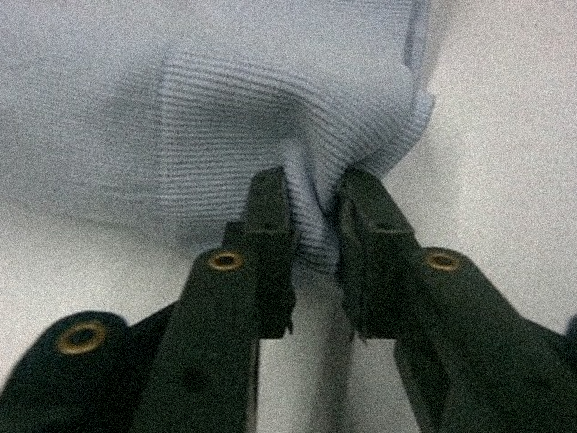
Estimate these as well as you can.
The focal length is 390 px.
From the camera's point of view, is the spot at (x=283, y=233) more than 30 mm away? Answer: yes
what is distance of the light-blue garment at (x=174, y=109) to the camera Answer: 88 mm
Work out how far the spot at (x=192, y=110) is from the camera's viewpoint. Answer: 88 mm
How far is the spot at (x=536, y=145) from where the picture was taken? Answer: 123 mm
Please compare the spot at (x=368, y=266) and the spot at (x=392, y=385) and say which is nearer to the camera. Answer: the spot at (x=368, y=266)
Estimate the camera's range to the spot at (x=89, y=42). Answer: 91 mm
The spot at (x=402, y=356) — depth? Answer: 78 mm
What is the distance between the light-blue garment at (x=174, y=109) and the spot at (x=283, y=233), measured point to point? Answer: 39 mm
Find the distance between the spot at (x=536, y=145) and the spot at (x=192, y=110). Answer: 106 mm
